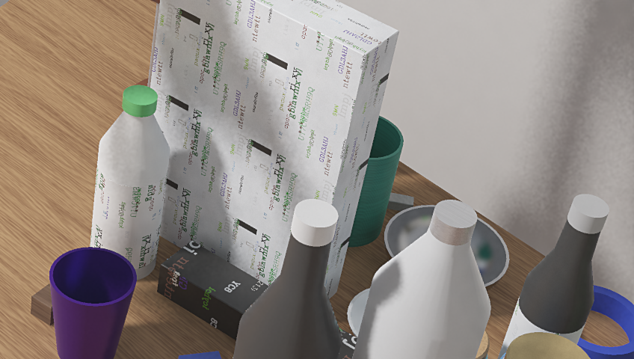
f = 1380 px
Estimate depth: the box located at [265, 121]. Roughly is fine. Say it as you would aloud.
One hundred twenty centimetres.
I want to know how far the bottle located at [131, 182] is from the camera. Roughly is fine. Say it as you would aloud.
One hundred twenty-two centimetres.
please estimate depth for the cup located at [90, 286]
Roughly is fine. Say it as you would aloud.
One hundred twenty-one centimetres.
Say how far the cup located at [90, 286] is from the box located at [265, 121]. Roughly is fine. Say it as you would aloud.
Twenty-one centimetres.
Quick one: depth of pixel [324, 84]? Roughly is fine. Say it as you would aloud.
One hundred fourteen centimetres.
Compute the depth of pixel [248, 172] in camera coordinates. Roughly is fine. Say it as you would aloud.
One hundred twenty-four centimetres.
